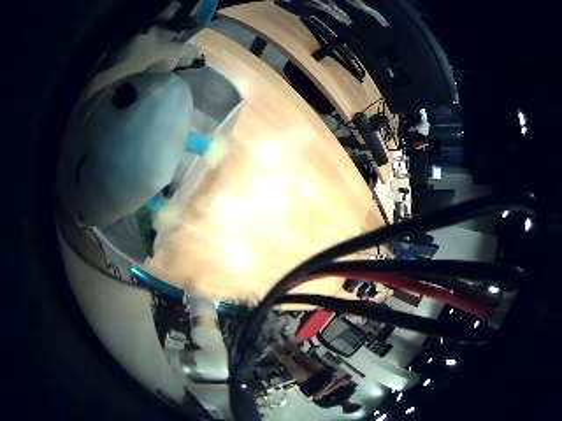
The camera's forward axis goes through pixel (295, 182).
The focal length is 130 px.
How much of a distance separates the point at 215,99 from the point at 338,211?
1.865 feet

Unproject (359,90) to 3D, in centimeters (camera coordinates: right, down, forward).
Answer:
(32.4, -51.9, 50.0)

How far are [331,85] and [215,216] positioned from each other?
596 mm

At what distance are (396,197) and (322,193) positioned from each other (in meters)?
0.824

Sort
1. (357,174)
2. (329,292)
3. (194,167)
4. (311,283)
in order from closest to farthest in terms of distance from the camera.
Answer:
(194,167), (311,283), (357,174), (329,292)

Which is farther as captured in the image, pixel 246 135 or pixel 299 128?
pixel 299 128

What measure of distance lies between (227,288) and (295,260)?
0.258 m

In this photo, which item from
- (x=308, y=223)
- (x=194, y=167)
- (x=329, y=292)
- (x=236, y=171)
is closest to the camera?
(x=194, y=167)

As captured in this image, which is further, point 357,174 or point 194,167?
point 357,174

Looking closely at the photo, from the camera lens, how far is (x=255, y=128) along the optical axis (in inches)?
13.48

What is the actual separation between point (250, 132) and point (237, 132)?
3.5 centimetres

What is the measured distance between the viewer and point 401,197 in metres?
0.853

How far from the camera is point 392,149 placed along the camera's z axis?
2.156 ft

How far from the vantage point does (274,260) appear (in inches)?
16.14

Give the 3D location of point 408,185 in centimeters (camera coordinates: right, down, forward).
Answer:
(145.9, -11.2, 133.5)

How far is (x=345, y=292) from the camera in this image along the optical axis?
2.581ft

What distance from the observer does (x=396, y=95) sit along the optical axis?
1.263ft

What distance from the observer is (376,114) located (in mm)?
454

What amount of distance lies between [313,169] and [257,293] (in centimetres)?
49.1

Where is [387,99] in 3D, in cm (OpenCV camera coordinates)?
(42.6, -43.5, 43.0)

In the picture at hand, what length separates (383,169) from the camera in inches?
25.57

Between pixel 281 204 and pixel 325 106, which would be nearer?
pixel 281 204

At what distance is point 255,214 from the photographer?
366 mm
